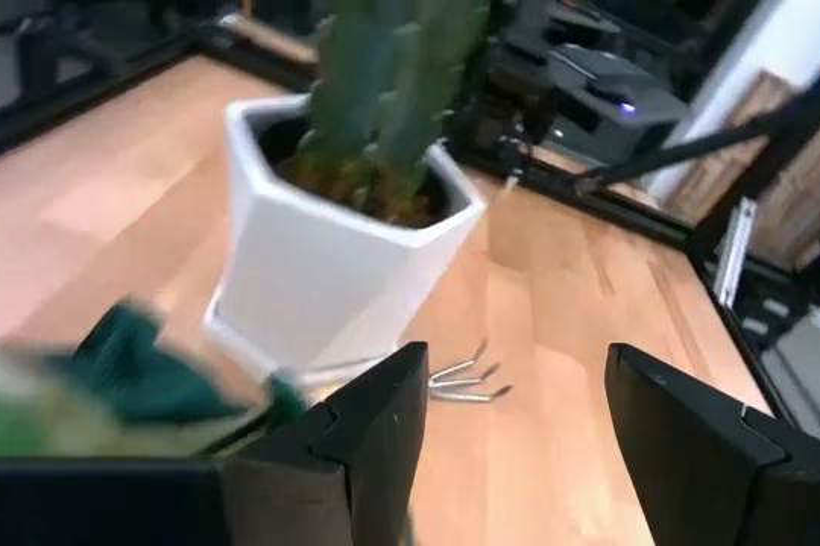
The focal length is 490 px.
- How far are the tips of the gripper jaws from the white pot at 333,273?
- 15.6cm.
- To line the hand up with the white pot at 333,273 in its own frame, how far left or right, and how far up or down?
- 7.9cm left; 2.6cm down.
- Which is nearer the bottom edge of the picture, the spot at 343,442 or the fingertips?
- The spot at 343,442.
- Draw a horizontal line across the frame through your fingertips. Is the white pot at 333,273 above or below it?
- Above.
